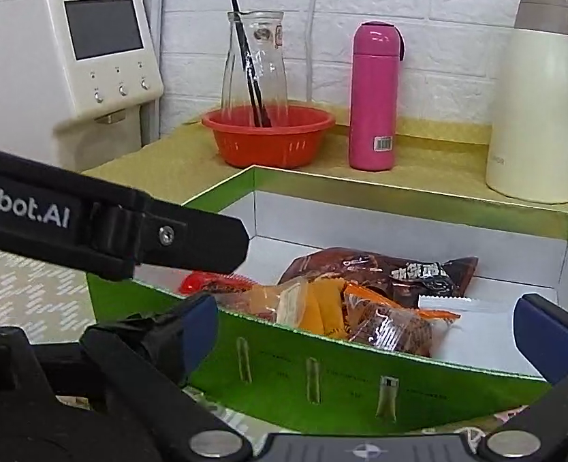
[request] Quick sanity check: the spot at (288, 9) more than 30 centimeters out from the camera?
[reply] yes
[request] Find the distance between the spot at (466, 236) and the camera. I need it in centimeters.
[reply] 38.6 centimeters
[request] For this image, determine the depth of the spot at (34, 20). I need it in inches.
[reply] 26.4 inches
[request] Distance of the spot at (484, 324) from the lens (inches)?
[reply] 11.0 inches
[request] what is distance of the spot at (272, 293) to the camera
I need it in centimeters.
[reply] 30.6 centimeters
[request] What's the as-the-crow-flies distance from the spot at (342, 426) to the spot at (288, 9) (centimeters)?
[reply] 66.9 centimeters
